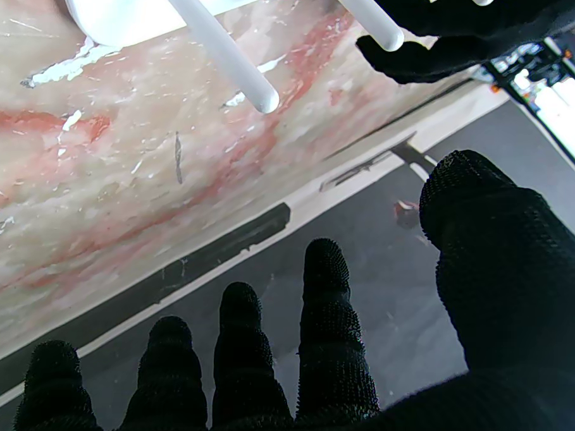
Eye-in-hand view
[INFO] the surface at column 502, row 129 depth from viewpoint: 872 millimeters
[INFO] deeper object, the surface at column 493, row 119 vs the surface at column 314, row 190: The surface at column 493, row 119
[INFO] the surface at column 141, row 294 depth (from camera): 520 millimeters
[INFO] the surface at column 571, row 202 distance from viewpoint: 826 millimeters
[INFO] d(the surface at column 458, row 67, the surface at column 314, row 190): 441 millimeters
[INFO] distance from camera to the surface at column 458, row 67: 248 millimeters
